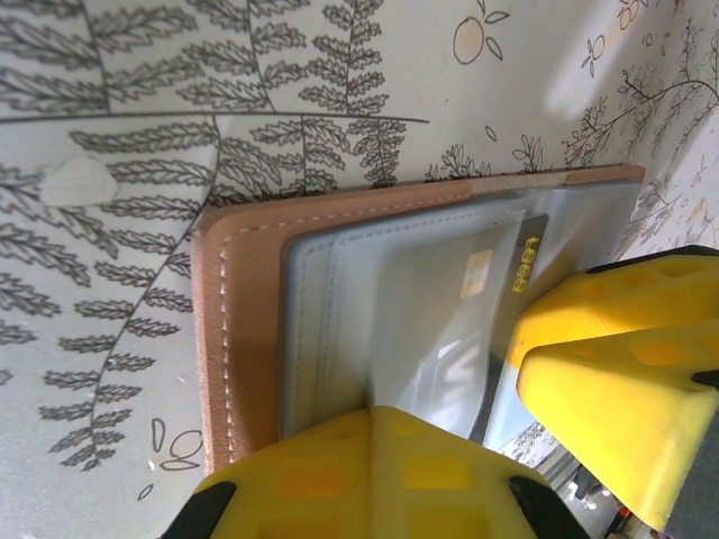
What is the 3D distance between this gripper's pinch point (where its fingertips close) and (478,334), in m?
0.04

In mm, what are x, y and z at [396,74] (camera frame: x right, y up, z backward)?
(5, 32, -72)

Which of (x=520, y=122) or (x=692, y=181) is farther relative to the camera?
(x=692, y=181)

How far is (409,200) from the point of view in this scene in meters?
0.08

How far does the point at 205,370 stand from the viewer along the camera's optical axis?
2.65 inches

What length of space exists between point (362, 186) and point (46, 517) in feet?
0.23

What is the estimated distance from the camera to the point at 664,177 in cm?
18.8

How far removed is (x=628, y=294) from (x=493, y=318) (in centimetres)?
4.0

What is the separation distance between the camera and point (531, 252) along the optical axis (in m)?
0.12

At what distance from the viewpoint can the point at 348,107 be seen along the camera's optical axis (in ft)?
0.23

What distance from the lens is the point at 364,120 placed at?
0.07 metres

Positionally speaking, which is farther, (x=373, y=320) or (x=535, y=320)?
(x=535, y=320)

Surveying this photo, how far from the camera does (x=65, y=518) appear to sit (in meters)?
0.07

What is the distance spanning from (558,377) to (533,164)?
53 millimetres

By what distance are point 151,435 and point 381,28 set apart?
7.3 centimetres

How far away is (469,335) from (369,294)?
4.2 centimetres

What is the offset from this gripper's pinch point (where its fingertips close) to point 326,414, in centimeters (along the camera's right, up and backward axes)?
(-0.9, 0.6, 0.8)

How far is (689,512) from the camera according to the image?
0.09 metres

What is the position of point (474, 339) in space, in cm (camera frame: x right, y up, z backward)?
(2.9, -1.8, -11.5)

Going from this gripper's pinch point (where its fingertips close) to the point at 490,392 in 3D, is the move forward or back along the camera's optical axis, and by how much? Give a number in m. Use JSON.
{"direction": "forward", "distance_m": 0.042}

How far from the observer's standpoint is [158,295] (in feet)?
0.20

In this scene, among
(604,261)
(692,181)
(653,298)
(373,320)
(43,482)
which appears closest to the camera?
(43,482)

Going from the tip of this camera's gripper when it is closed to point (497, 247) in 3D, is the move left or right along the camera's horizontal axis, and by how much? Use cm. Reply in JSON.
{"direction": "right", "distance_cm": 3.0}

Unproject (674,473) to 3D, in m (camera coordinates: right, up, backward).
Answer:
(0.063, -0.041, -0.087)

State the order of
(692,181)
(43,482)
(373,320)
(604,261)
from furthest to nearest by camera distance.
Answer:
(692,181)
(604,261)
(373,320)
(43,482)

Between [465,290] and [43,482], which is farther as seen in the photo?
[465,290]
